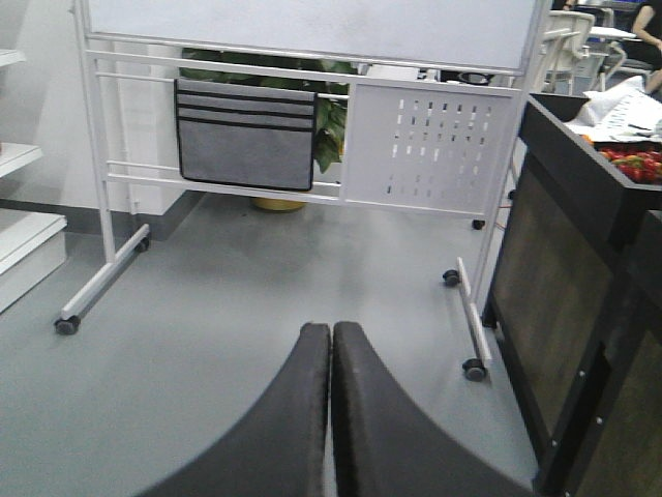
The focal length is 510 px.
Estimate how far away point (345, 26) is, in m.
1.27
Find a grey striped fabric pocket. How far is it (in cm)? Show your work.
Position in the image: (242, 135)
Endpoints: (177, 128), (312, 142)
Size in the image = sqrt((312 - 177)**2 + (142 - 128)**2) = 136 px
True size ~ 39.4 cm
Distance from the camera = focal length * true size / size in the image = 510 * 39.4 / 136 = 147.8 cm
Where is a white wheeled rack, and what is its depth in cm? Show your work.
Position in the image: (435, 154)
Endpoints: (95, 166), (503, 189)
Size in the image = sqrt((503 - 95)**2 + (189 - 166)**2) = 409 px
True size ~ 121.8 cm
Distance from the camera = focal length * true size / size in the image = 510 * 121.8 / 409 = 151.9 cm
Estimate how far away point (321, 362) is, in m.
0.09
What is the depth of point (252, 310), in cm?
173.9
